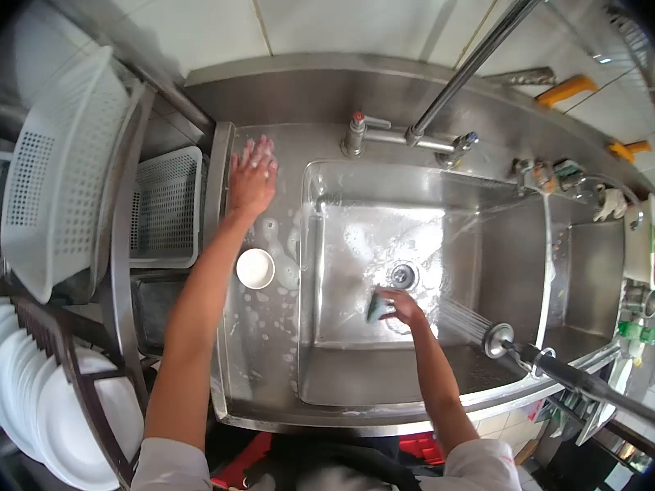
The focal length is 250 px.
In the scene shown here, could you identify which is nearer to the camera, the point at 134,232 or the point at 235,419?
the point at 235,419

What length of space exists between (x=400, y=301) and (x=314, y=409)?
1.289 ft

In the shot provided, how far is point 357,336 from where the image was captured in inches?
32.67

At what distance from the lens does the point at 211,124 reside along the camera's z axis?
45.2 cm

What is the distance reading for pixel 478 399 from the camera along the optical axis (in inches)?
18.92

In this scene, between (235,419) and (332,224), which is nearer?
(235,419)

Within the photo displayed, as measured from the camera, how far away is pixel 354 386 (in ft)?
2.69

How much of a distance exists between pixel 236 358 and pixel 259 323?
0.341 ft

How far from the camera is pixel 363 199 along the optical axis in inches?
33.48

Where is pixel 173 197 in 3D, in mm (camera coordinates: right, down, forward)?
(-466, -149, 651)

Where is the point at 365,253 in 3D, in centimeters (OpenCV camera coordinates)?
(12.8, 2.6, 83.9)

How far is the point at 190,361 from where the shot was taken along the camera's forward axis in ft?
0.77

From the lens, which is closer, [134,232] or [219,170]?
[219,170]

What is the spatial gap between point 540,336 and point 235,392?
2.574 feet

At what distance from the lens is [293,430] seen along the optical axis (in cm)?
43.3

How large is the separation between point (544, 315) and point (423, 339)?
0.37 metres

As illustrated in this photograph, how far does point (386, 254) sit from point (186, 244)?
2.109ft

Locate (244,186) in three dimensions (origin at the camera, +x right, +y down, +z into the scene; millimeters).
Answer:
(-153, -108, 437)

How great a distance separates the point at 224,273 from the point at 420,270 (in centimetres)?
69.3

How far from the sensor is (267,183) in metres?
0.46

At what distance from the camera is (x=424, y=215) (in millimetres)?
852
